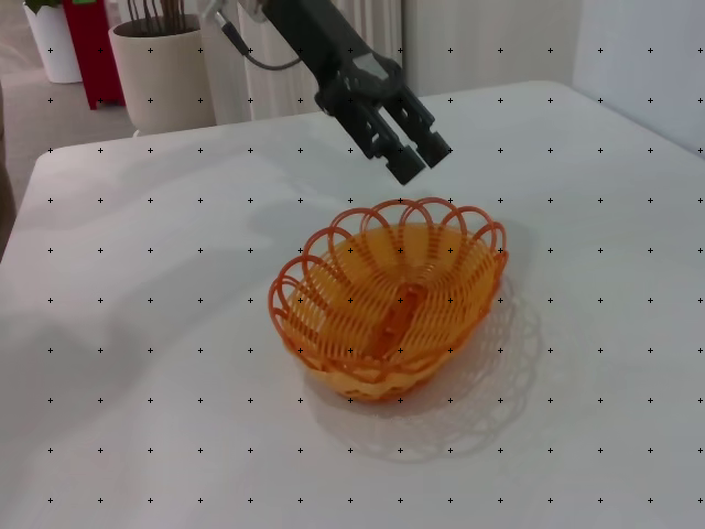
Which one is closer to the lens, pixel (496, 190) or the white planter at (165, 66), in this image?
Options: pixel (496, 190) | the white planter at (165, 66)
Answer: pixel (496, 190)
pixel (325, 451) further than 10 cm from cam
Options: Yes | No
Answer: Yes
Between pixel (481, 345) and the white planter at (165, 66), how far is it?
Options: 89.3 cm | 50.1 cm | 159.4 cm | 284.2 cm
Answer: 159.4 cm
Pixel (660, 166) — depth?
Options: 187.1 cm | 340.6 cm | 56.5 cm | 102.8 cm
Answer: 56.5 cm
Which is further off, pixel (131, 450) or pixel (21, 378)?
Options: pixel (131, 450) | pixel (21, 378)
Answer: pixel (21, 378)
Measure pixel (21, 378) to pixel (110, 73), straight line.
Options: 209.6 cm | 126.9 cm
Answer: 209.6 cm
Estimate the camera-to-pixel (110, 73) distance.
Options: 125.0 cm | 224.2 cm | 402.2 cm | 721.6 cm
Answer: 224.2 cm
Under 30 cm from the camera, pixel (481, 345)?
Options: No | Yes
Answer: No
